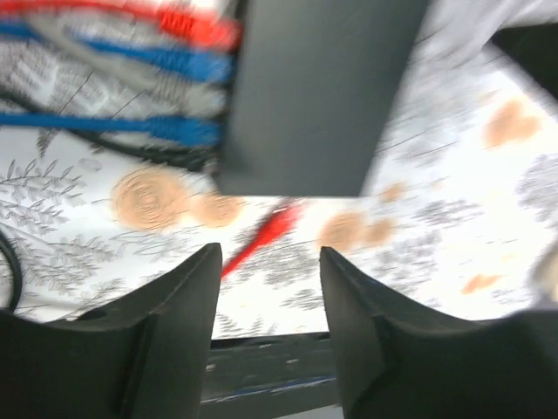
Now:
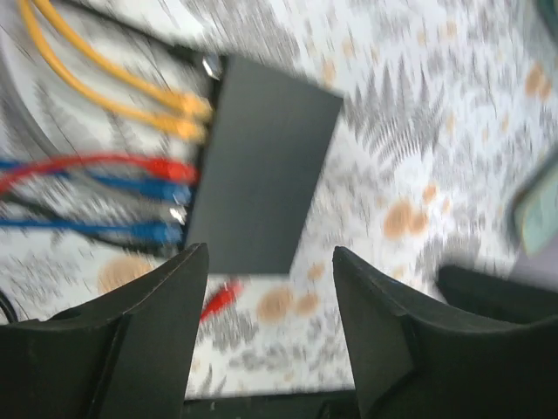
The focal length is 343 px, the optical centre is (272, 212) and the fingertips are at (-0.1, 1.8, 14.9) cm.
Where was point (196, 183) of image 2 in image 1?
[237, 49]
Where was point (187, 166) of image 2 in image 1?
[220, 20]
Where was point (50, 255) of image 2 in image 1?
[40, 166]
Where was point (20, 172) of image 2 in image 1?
out of view
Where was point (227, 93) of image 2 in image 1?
out of view
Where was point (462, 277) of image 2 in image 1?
out of view
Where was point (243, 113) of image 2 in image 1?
out of view
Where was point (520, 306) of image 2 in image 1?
out of view
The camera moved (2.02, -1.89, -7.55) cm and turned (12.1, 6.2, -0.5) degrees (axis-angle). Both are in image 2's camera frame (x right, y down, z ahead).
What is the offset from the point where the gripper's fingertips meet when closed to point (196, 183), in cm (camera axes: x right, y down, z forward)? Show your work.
In image 1: (237, 49)
Lens distortion: small
Corrected for the turn = (237, 49) rotated by (-12.1, -6.2, 0.5) degrees = (204, 129)
Parallax in y = 129 − 183 = -54 px
Pixels from centre = 129 − 212 = -83 px
Depth = (focal length × move down − pixels from centre × move ahead) / parallax = (343 × (-1.89) − (-83) × (-7.55)) / (-54) = (-648.27 − 626.65) / (-54) = -1274.92 / (-54) = 23.6 cm
Right of the camera = (x − centre x) × depth / focal length = (196 − 272) × 23.6 / 343 = -5.2 cm
Down from the camera = (y − centre y) × depth / focal length = (183 − 212) × 23.6 / 343 = -2.0 cm
Offset = (right, down, depth) − fingertips = (-5.2, -2.0, 23.6) − (-0.1, 1.8, 14.9) = (-5.1, -3.8, 8.7) cm
Between the fingers? no
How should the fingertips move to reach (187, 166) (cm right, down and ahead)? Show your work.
In image 1: (220, 20)
Lens distortion: small
Corrected for the turn = (220, 20) rotated by (-12.1, -6.2, 0.5) degrees = (189, 103)
Parallax in y = 103 − 166 = -63 px
Pixels from centre = 103 − 212 = -109 px
Depth = (focal length × move down − pixels from centre × move ahead) / parallax = (343 × (-1.89) − (-109) × (-7.55)) / (-63) = (-648.27 − 822.95) / (-63) = -1471.22 / (-63) = 23.4 cm
Right of the camera = (x − centre x) × depth / focal length = (187 − 272) × 23.4 / 343 = -5.8 cm
Down from the camera = (y − centre y) × depth / focal length = (166 − 212) × 23.4 / 343 = -3.1 cm
Offset = (right, down, depth) − fingertips = (-5.8, -3.1, 23.4) − (-0.1, 1.8, 14.9) = (-5.7, -4.9, 8.5) cm
Between the fingers? no
